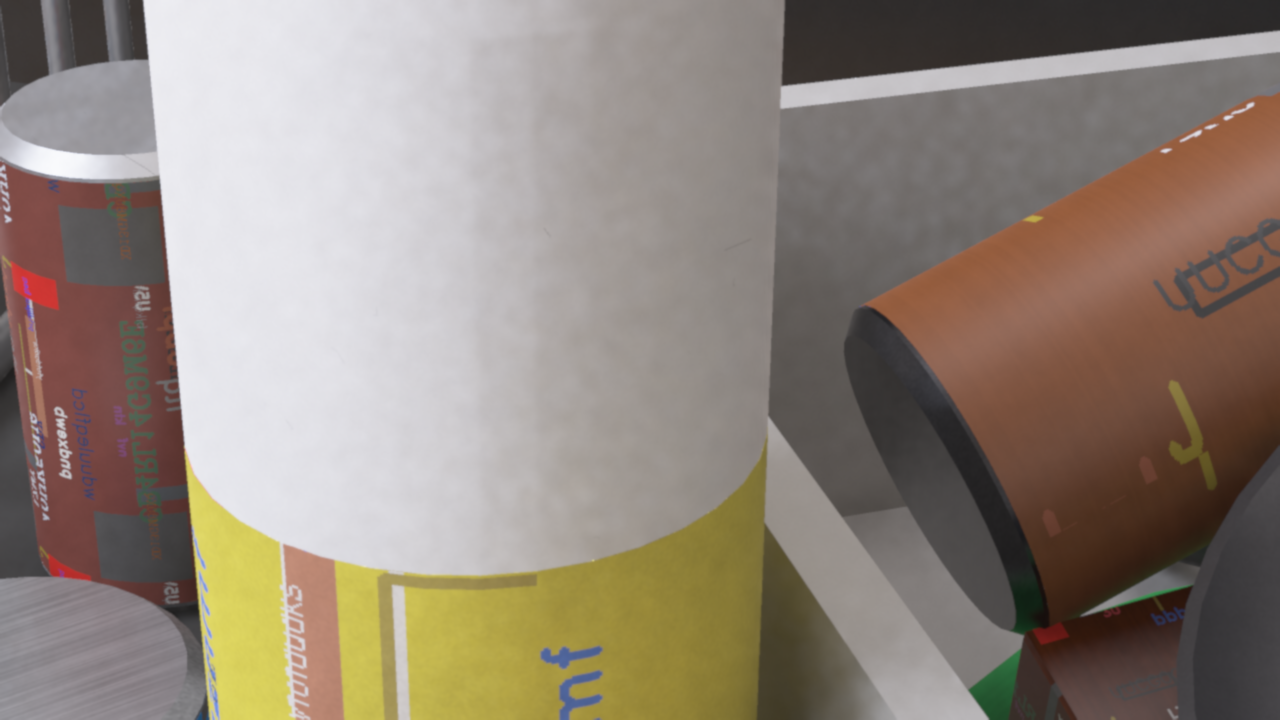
How long would a straight line from the spot at (115, 246) to the spot at (250, 519) be?
a. 438 mm
b. 217 mm
b
depth of the spot at (1151, 103) relative to the spot at (238, 254), how much more
a. 695 mm
b. 281 mm
c. 442 mm
d. 179 mm
b
Camera-to-spot at (947, 618) range?
a. 297 mm
b. 587 mm
b
Between the spot at (115, 246) and the spot at (967, 342), which is further from where the shot was taken?
a. the spot at (967, 342)
b. the spot at (115, 246)
b
is the spot at (897, 641) closer than 200 mm to the camera
a. Yes
b. No
b
Tell me the distance between the camera and the spot at (250, 519).
a. 238 mm
b. 118 mm
c. 168 mm
d. 337 mm
d
How far would I have to move to get from the spot at (1151, 103) to the spot at (897, 641) in a straight line?
a. 480 mm
b. 261 mm
c. 78 mm
d. 142 mm
b
